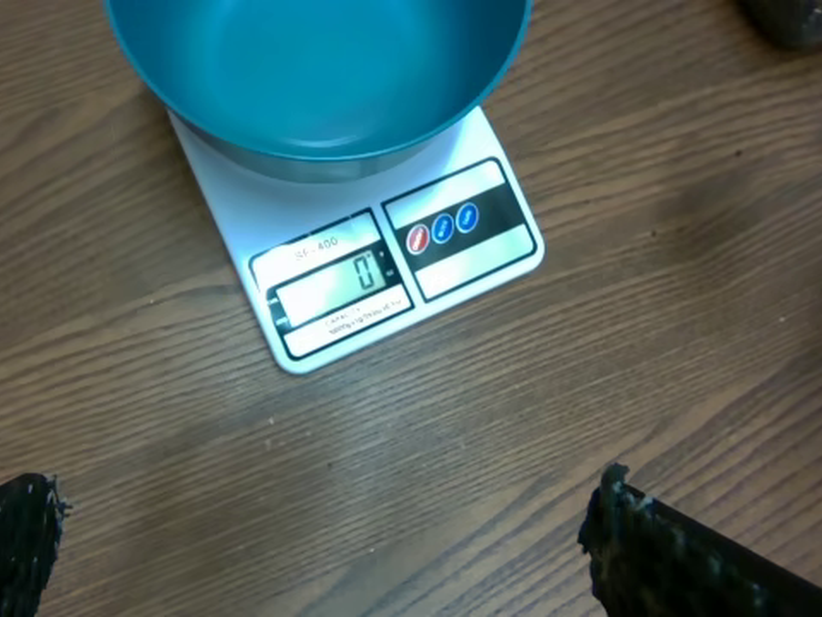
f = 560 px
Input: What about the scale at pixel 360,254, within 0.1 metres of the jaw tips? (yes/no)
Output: No.
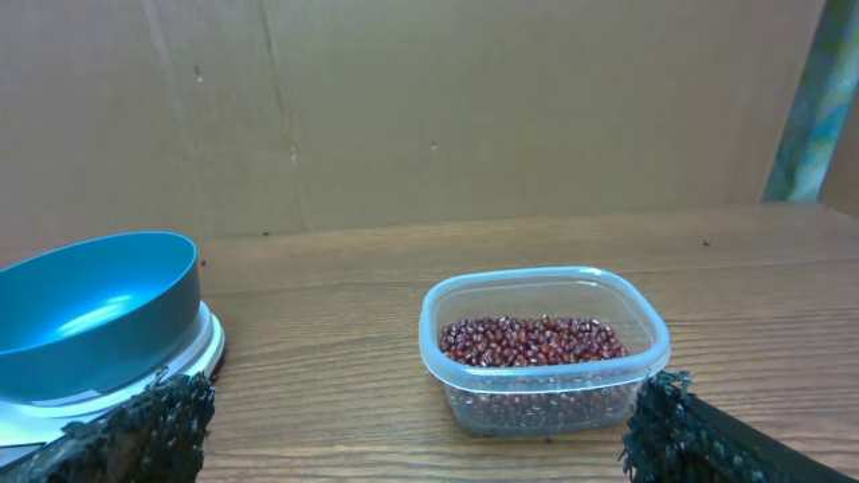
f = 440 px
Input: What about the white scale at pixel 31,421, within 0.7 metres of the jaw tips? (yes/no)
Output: Yes.
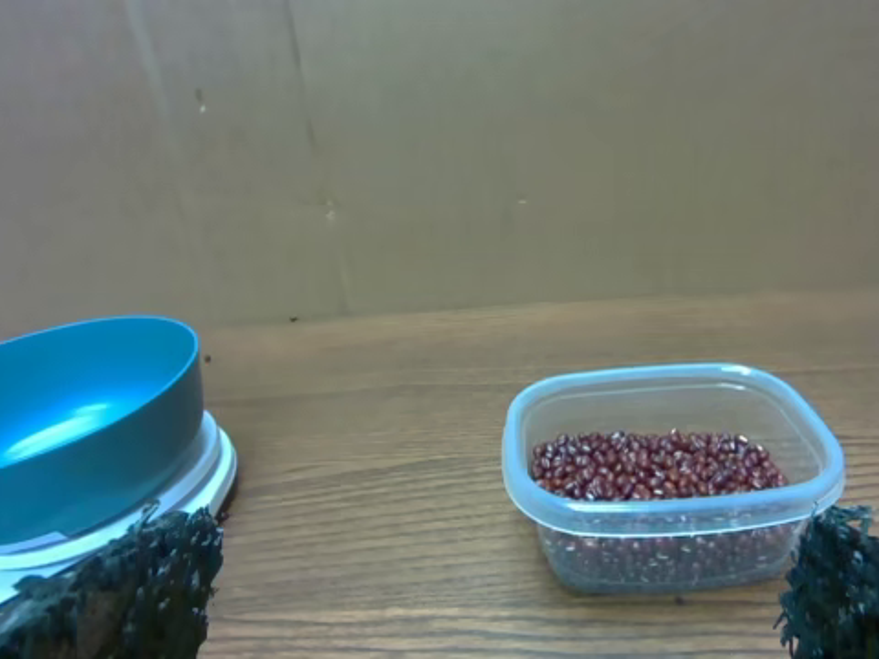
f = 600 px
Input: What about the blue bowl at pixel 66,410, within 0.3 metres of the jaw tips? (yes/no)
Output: No.
